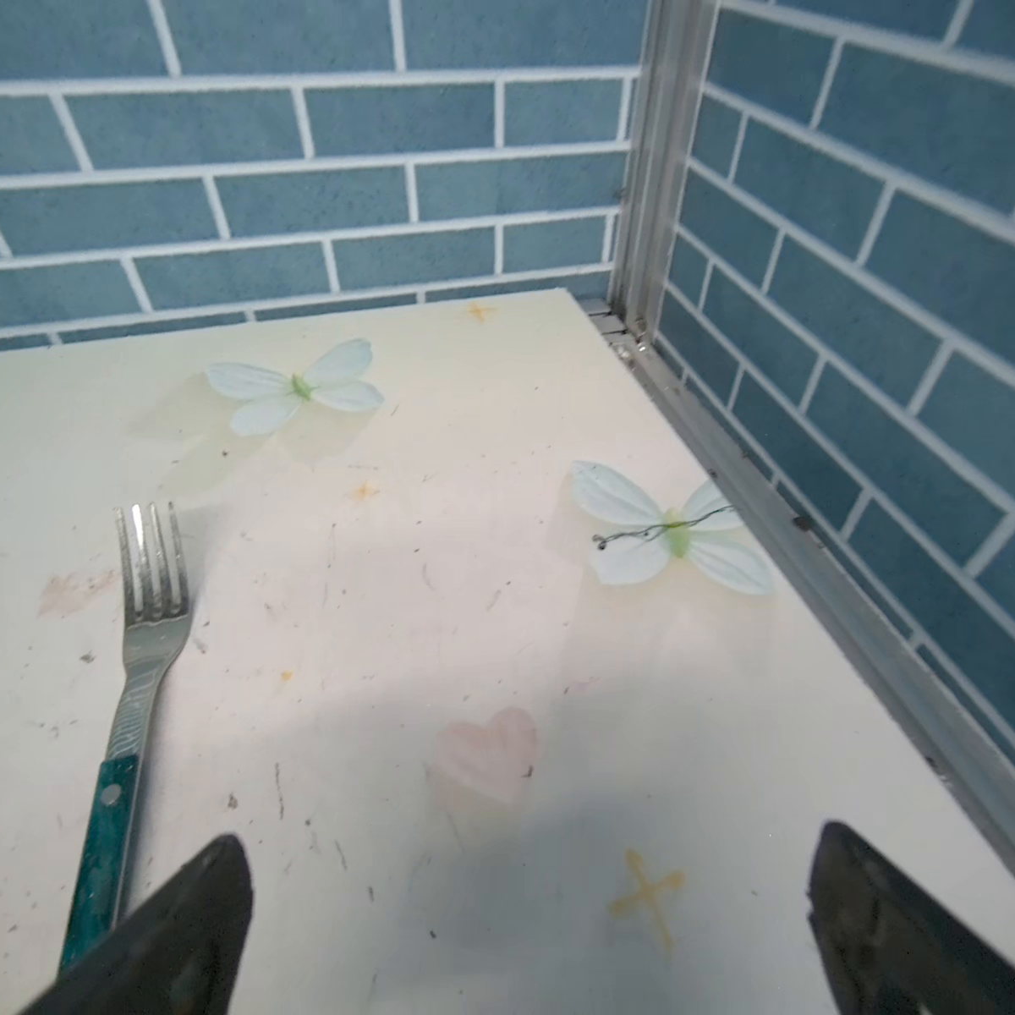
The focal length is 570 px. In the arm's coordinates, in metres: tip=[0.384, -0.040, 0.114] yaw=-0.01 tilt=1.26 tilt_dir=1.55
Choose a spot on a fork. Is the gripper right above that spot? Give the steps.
Fork: at (155, 607)
Spot straight below the gripper: (507, 987)
Offset right in the image ≈ -0.151 m
Offset up in the image ≈ 0.123 m
Image right, in the arm's axes = (cos(yaw), sin(yaw)) = (cos(-0.01), sin(-0.01)) = (1.000, -0.010)
Image up, in the arm's axes = (-sin(yaw), cos(yaw)) = (0.010, 1.000)
Move = offset right × image right + offset up × image up = -0.151 × (1.000, -0.010) + 0.123 × (0.010, 1.000) = (-0.150, 0.125) m
Target = tip + move = (0.384, -0.040) + (-0.150, 0.125) = (0.234, 0.085) m
Distance to move = √((-0.150)² + 0.125²) = 0.195 m
Lined up (within 0.02 m)? 0.195 ≥ 0.02, so no
